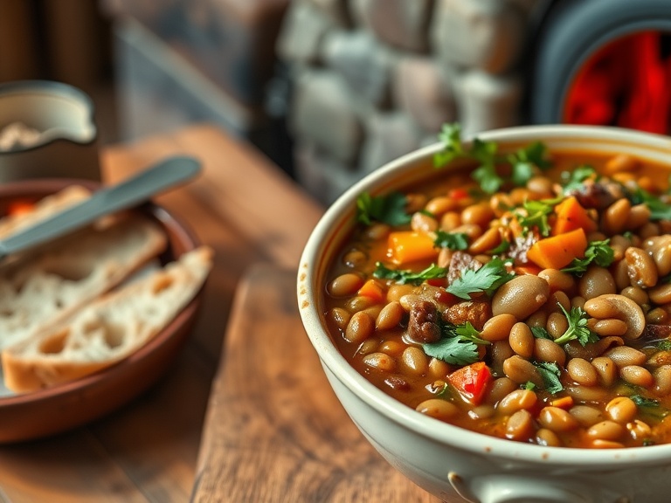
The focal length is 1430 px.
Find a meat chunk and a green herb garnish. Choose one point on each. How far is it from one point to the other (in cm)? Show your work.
Meat chunk: at (598, 194), depth ≈ 53.6 cm
Green herb garnish: at (409, 274), depth ≈ 52.5 cm
Gap in the image plane ≈ 7.7 cm
Depth gap = 53.6 − 52.5 = 1.1 cm
Total distance = √(gap in the image plane² + depth gap²) = √(7.7² + 1.1²) = 7.8 cm
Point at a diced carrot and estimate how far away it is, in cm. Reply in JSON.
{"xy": [558, 250], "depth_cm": 51.0}
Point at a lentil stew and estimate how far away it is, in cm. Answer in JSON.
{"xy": [581, 298], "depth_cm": 50.7}
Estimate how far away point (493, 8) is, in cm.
74.3
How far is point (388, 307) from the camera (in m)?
0.50
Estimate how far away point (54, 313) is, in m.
0.67
